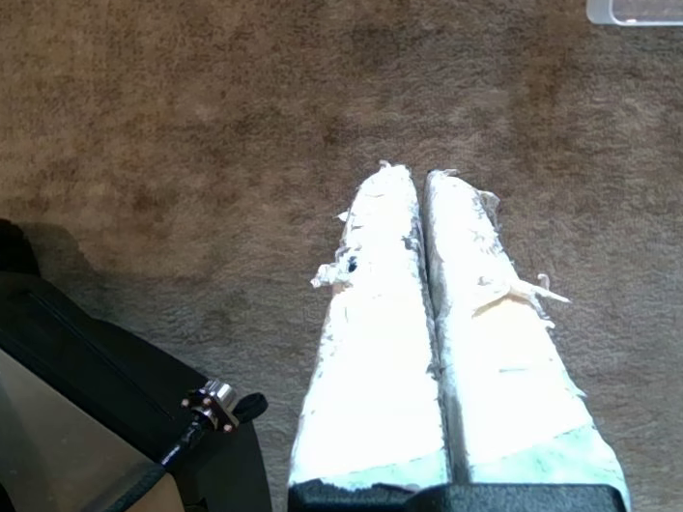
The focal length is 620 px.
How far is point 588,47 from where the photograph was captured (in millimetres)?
514

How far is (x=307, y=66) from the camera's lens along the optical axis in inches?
20.89

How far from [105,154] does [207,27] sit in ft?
0.476

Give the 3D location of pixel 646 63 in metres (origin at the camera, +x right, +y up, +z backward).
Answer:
(0.262, 0.165, -0.516)

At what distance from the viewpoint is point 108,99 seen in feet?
1.794

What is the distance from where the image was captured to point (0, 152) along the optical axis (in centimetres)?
56.4

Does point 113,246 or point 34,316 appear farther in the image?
point 113,246

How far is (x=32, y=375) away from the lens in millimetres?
344

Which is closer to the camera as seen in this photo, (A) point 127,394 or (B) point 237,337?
(A) point 127,394

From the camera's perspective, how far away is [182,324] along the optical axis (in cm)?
59.6

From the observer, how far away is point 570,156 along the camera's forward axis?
0.539 meters

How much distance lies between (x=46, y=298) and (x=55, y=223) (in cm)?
20.3

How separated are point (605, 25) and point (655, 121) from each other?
0.311 feet

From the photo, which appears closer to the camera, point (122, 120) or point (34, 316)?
point (34, 316)

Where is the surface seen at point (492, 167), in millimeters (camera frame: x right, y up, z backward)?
(133, 78, -544)

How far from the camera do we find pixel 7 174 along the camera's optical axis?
569 millimetres

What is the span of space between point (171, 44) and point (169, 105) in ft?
0.170

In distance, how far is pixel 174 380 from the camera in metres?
0.446

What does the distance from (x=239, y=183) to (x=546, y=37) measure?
295 mm

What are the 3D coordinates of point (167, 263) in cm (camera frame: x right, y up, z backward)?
(-16.0, -0.6, -58.2)

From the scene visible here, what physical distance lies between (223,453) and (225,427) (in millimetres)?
62
